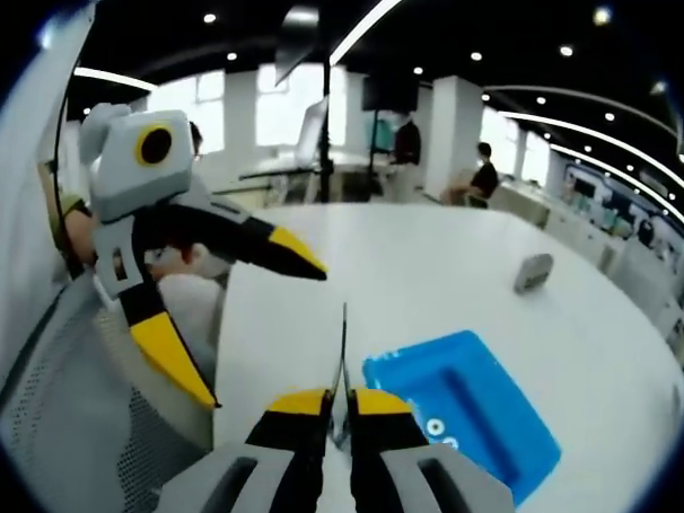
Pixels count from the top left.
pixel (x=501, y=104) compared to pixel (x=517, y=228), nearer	pixel (x=517, y=228)
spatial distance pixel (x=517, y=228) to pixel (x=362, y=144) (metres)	3.77
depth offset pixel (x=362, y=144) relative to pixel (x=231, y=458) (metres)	3.96
